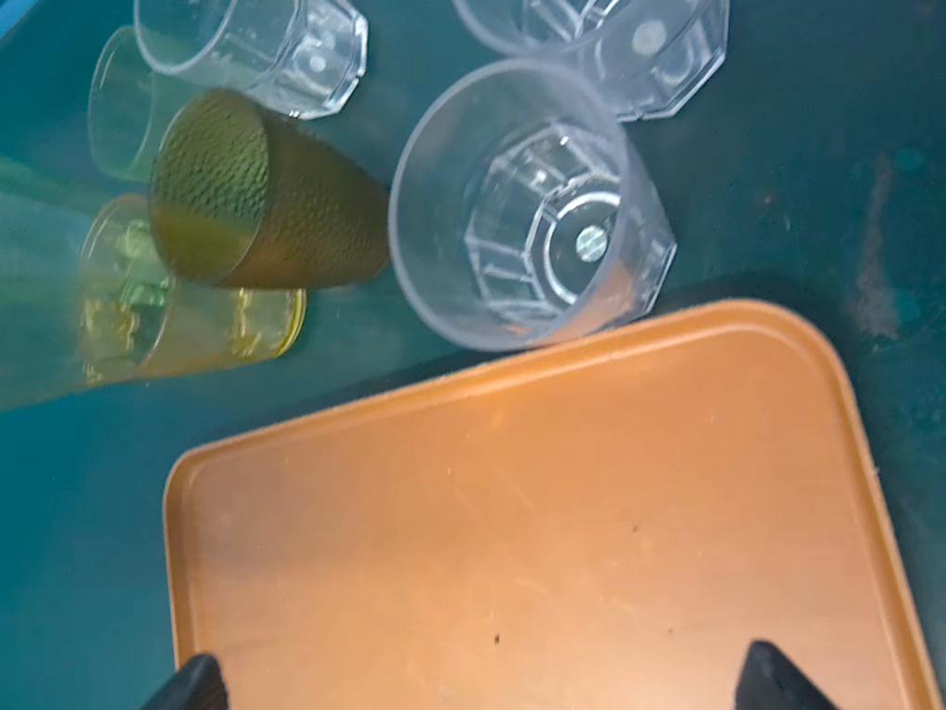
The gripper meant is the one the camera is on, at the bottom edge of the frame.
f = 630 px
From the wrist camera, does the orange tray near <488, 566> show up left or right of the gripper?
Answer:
right
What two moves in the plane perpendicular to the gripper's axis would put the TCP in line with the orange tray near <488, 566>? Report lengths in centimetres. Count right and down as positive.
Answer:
[1.2, 13.0]
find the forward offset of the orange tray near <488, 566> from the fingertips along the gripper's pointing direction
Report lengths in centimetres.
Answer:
14.4
